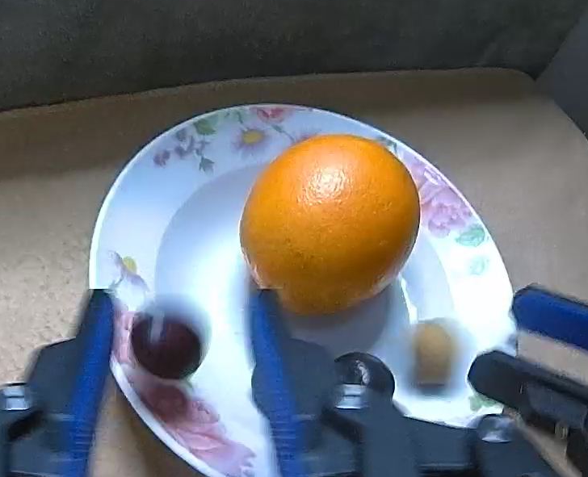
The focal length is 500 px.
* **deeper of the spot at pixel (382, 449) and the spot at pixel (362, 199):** The spot at pixel (362, 199)
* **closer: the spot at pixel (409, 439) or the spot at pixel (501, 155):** The spot at pixel (409, 439)
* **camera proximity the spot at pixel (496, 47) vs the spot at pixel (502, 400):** The spot at pixel (502, 400)
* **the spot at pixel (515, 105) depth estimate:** 358 millimetres
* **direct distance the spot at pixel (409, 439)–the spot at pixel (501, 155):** 283 millimetres
